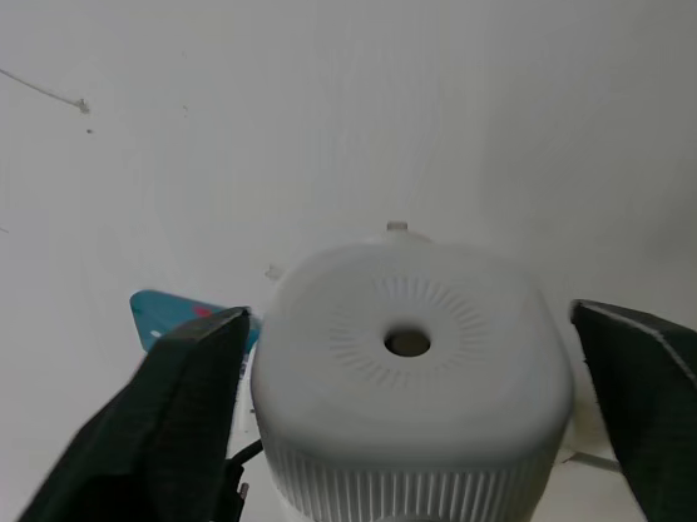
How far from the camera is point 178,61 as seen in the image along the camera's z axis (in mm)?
185

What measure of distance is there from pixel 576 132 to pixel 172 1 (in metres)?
0.147

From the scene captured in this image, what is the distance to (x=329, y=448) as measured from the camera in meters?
0.072

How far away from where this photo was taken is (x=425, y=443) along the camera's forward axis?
69 mm

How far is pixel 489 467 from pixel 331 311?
3.6 centimetres

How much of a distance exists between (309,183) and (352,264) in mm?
123

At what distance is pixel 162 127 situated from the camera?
0.207m

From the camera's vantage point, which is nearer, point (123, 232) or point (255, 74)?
point (255, 74)

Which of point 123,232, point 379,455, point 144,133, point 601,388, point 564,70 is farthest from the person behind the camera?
point 123,232

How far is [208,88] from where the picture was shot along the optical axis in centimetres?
19.0

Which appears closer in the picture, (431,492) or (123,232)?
(431,492)

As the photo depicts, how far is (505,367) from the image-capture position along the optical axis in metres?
0.076

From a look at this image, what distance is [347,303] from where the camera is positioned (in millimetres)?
89

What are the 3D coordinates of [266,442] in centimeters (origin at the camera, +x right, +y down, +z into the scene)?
(-1.4, 3.0, 8.1)

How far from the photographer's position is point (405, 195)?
0.675 ft

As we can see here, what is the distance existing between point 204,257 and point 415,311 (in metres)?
0.194

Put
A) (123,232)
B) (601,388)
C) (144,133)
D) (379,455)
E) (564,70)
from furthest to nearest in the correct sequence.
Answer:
(123,232), (144,133), (564,70), (601,388), (379,455)

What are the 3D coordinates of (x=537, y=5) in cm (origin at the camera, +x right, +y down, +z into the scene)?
(5.7, -7.8, 14.6)

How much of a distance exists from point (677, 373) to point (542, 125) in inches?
4.92

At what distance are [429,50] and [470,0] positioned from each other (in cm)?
2.0

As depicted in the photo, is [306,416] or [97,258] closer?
[306,416]

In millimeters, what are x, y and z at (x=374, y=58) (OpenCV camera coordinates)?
(9, -70, 169)

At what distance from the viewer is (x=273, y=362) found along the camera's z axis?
0.265 ft
